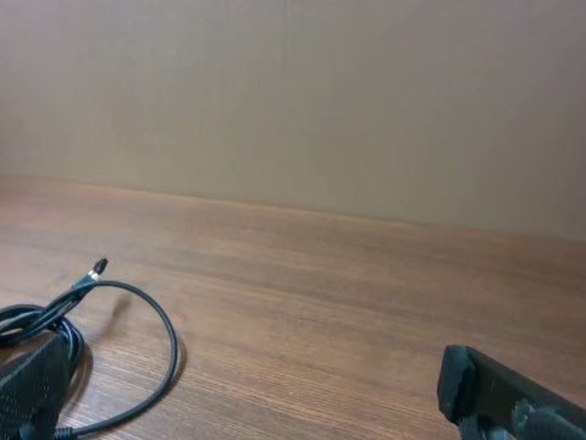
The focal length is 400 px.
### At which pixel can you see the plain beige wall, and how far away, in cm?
(299,99), 59 cm

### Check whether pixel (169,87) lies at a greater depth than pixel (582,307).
Yep.

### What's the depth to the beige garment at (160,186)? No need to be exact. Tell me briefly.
There isn't a beige garment in this view.

